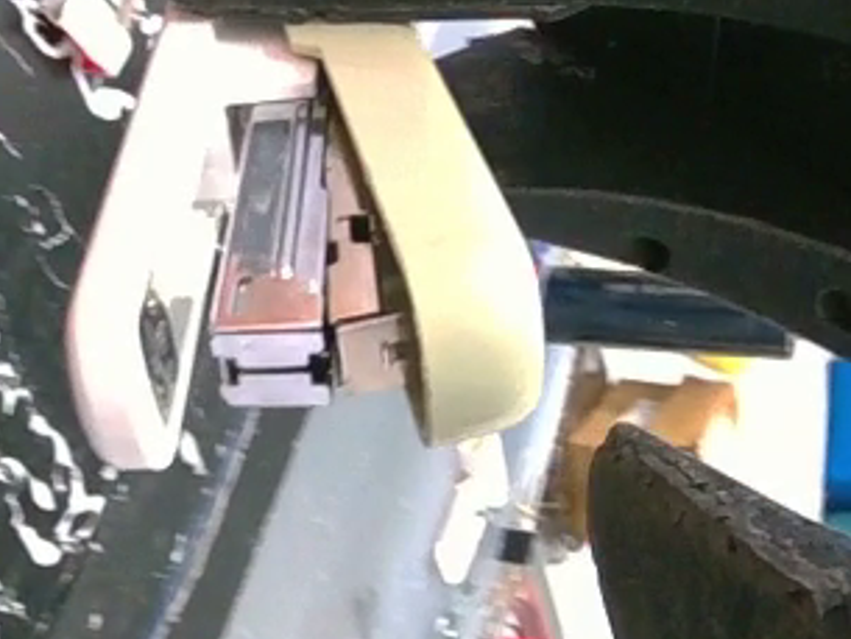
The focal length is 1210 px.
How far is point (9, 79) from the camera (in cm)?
41.4
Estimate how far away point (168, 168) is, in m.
0.17
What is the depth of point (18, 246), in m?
0.42
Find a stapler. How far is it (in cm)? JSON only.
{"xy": [308, 246], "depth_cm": 16.4}
